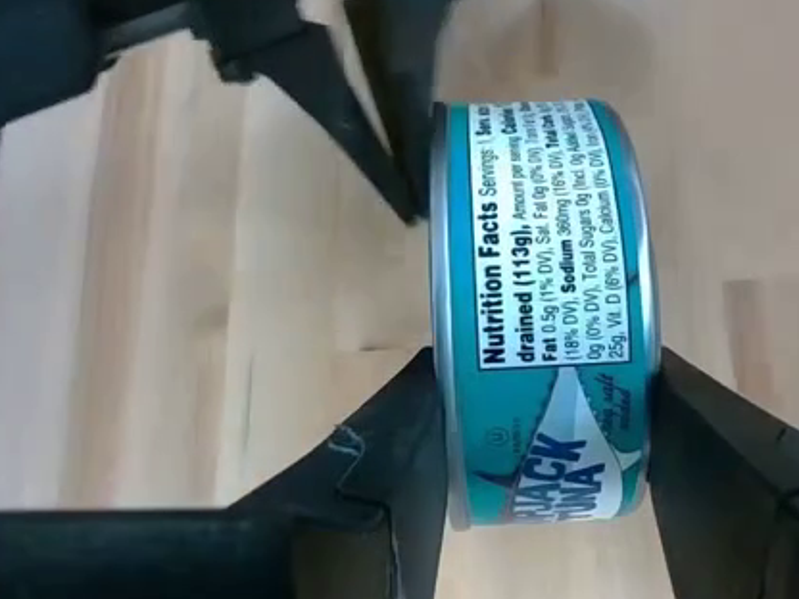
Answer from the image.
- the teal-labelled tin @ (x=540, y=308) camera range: 90 millimeters
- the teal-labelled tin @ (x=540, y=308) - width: 33 millimeters
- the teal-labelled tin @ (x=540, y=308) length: 69 millimeters
